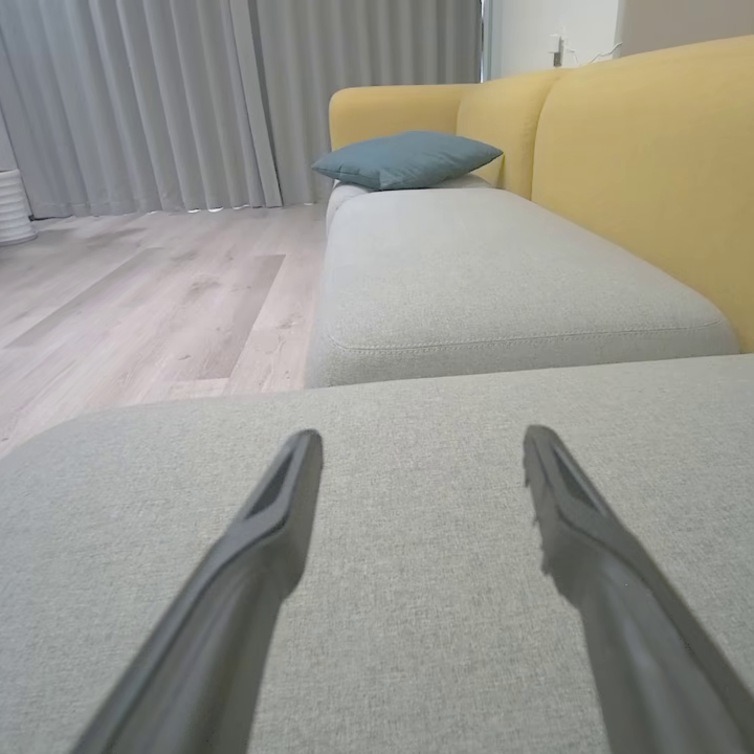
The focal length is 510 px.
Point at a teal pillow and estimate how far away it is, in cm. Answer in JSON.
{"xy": [417, 158], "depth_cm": 158.9}
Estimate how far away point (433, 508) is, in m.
0.289
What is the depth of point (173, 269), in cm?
217.1
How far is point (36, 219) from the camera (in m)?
3.399
